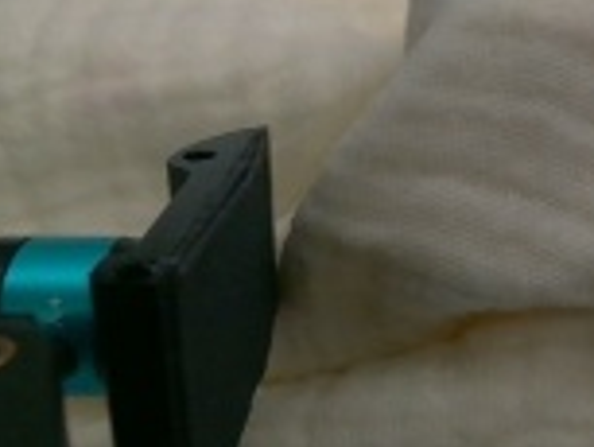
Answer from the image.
Q: Which is farther from the spot the photo was taken from, pixel <436, 332> or pixel <13, 149>?
A: pixel <13, 149>
Q: Which is farther from the spot the photo was taken from, the cloth at <510, 134> or pixel <145, 207>?
A: pixel <145, 207>
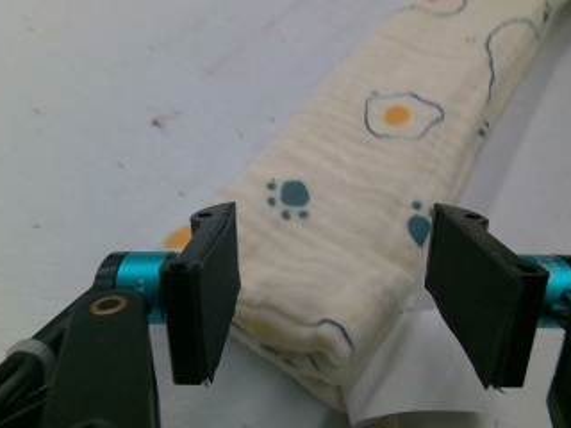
Q: Which is farther from the spot the photo was taken from, the white tag at <386, 378> or pixel <59, 84>?
A: pixel <59, 84>
Q: Which is farther from the spot the photo was taken from, pixel <536, 109> or pixel <236, 332>?
A: pixel <536, 109>
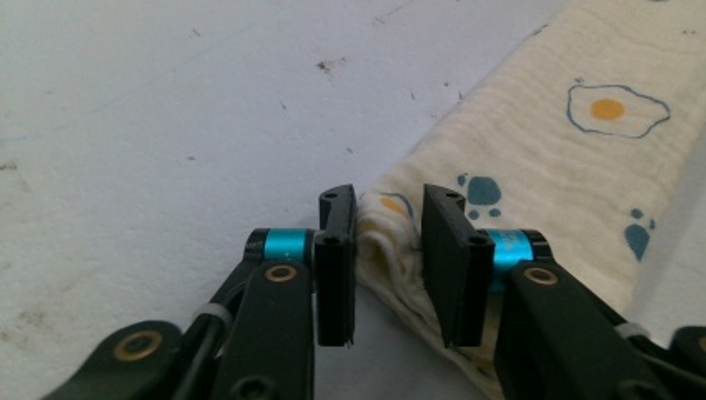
Q: Which is farther from the spot the photo was taken from, pixel <422, 147> or the cloth at <392, 239>?
A: pixel <422, 147>
Q: Which is farther from the spot the photo was taken from, pixel <565, 330> or pixel <218, 75>?
A: pixel <218, 75>
